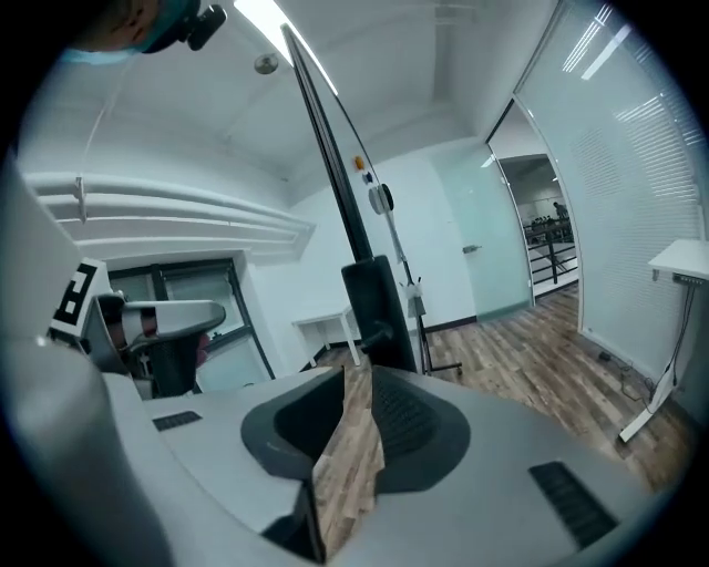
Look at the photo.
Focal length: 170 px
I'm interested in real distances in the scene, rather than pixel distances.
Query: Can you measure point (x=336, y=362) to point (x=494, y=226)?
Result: 2861 millimeters
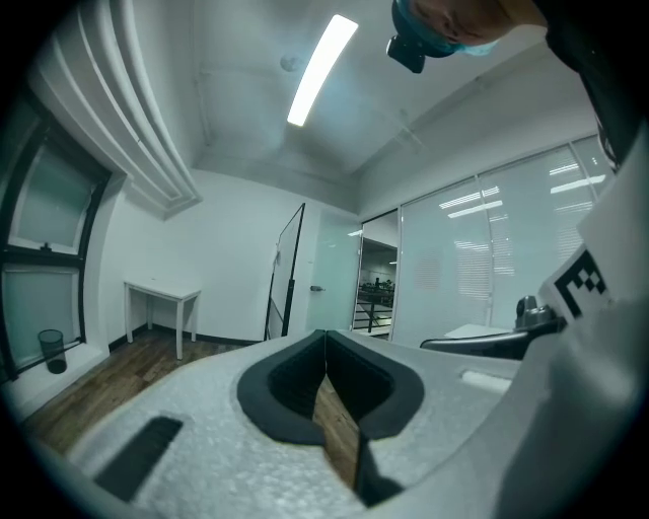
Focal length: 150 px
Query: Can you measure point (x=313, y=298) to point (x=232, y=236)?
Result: 1579 millimeters
